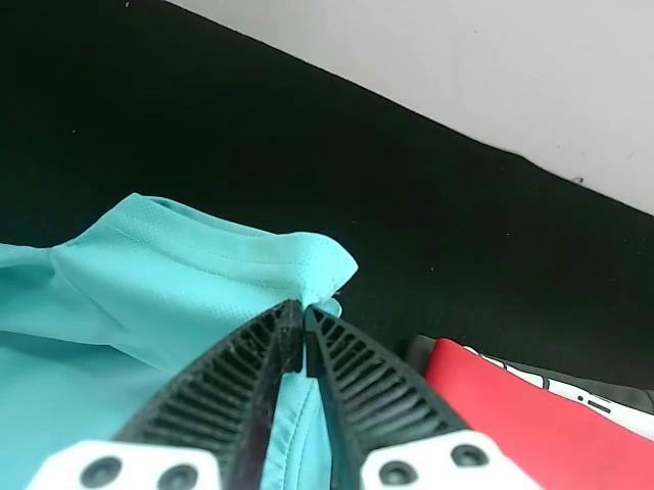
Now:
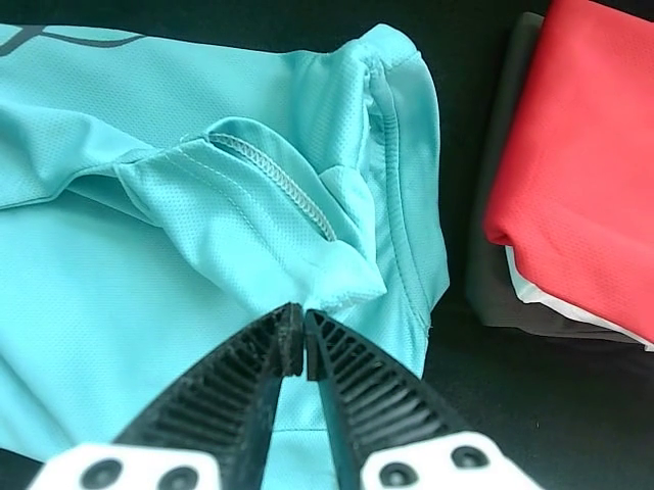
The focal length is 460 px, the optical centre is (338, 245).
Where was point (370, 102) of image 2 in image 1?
hidden
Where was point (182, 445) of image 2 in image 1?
on the gripper
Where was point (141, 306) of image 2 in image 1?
out of view
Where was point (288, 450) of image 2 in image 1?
out of view
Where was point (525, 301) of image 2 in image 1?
out of view
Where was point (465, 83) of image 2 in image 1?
hidden
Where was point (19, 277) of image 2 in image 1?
out of view
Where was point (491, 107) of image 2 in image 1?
hidden
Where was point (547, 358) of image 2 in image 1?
out of view
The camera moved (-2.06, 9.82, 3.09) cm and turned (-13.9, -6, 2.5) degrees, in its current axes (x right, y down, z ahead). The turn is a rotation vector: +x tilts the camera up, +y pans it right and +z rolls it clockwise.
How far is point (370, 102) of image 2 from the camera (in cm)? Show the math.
Match in image 1: hidden, so can't triangulate
Depth ≈ 20.1 cm
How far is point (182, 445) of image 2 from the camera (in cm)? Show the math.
Match in image 1: it moves with the camera, so can't triangulate
Depth ≈ 8.0 cm
